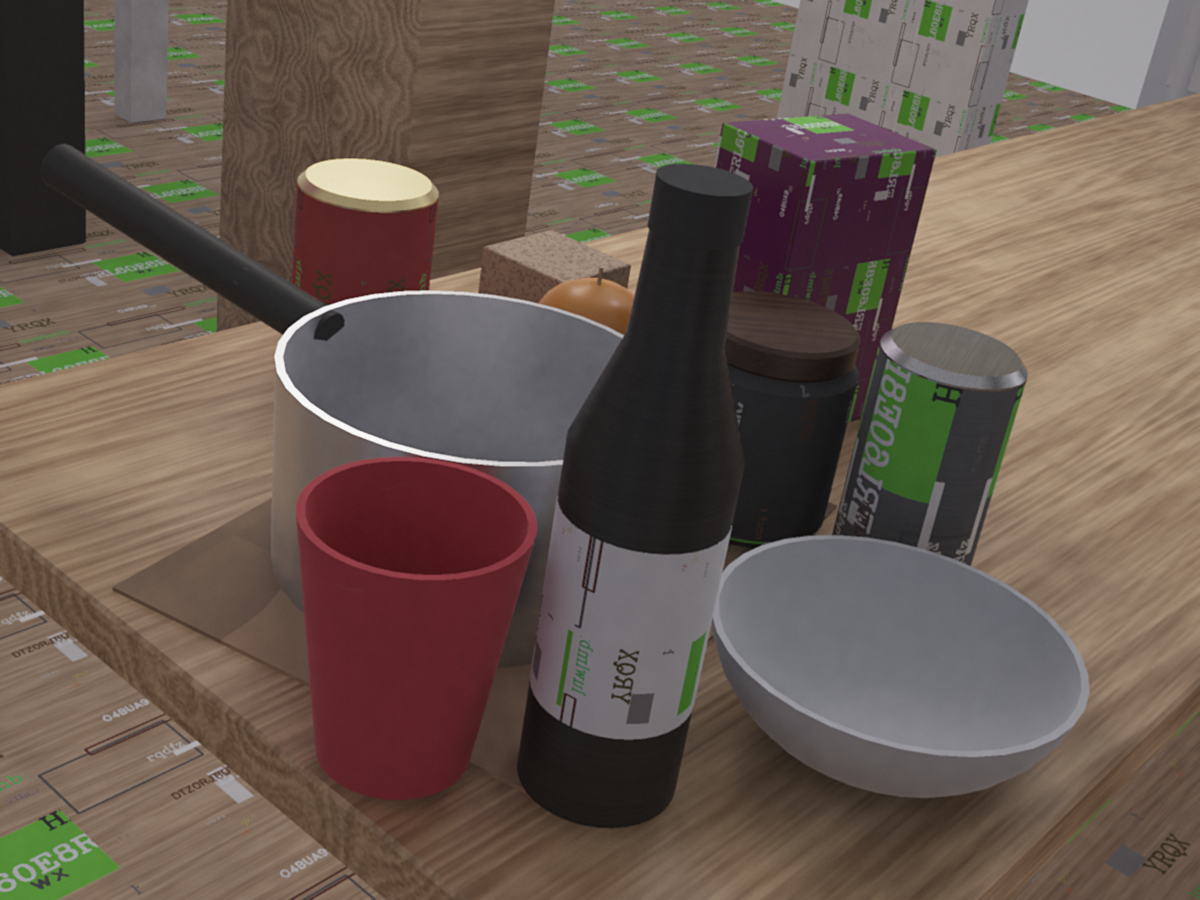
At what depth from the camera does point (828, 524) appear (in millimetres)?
773

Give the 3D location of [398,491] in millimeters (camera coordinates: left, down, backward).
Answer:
(73, 15, -557)

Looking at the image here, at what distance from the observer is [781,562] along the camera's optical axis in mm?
650

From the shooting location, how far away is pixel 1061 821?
1.953 ft

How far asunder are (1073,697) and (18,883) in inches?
42.70

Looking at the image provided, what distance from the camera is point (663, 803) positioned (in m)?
0.554

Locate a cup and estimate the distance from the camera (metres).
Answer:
(405,630), 0.497 metres

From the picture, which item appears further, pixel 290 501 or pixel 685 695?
pixel 290 501

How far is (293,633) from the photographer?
2.038 feet

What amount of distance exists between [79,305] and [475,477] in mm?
2084

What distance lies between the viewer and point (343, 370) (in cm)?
70.2

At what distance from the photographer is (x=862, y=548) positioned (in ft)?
2.173

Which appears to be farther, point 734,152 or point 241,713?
point 734,152

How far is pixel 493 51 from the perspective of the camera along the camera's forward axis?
191.1 centimetres

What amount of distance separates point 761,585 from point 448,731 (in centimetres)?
17.0

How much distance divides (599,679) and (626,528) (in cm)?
5.9

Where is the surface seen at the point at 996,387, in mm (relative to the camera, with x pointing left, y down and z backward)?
(-170, -27, -654)

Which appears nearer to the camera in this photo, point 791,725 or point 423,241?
point 791,725

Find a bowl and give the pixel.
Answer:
(895, 664)
